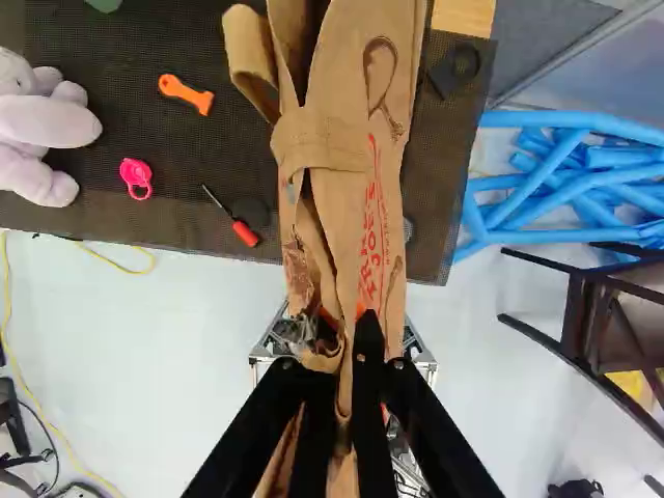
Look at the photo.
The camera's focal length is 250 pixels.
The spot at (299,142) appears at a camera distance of 12.4 centimeters.
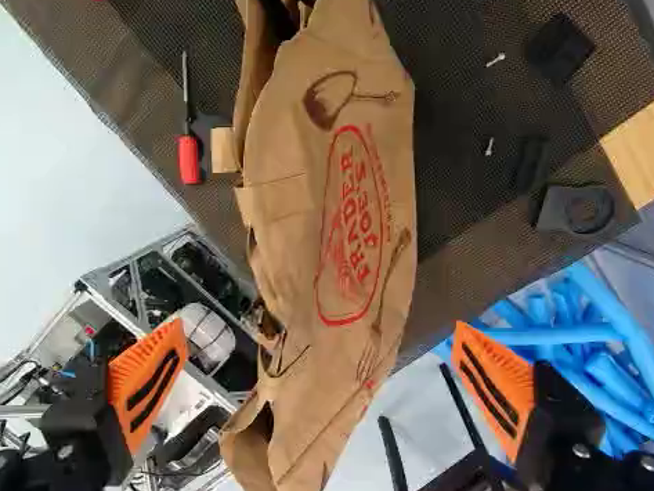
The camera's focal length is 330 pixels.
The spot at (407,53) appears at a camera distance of 42.5 centimeters.
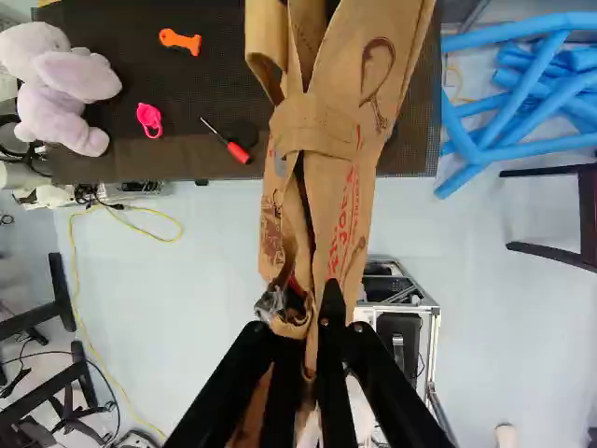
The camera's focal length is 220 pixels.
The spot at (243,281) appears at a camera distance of 135.3 centimeters.
